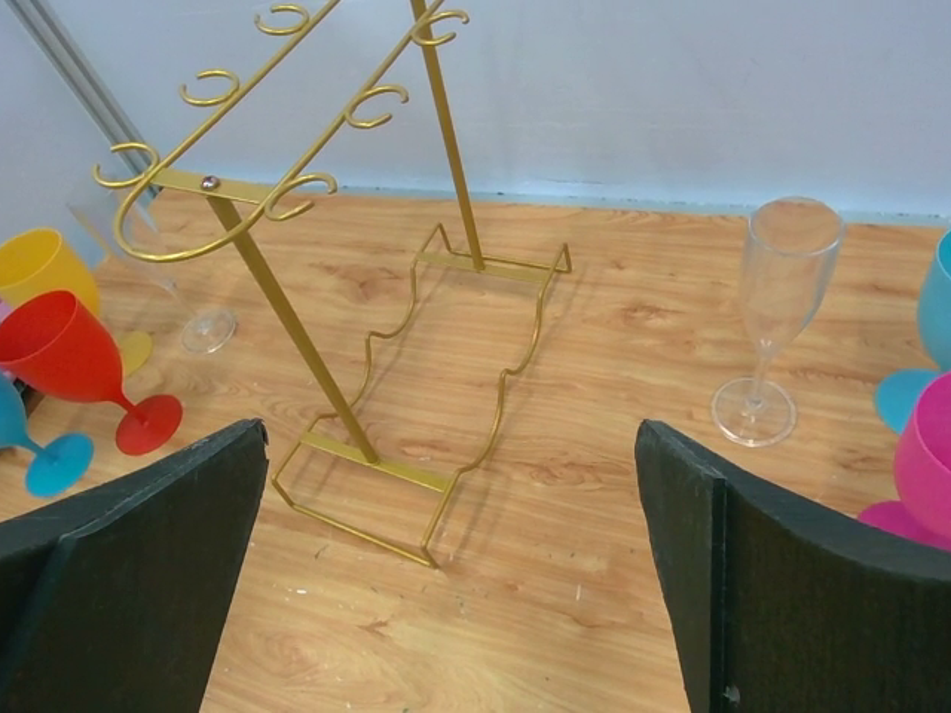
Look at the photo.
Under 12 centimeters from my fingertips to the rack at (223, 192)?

no

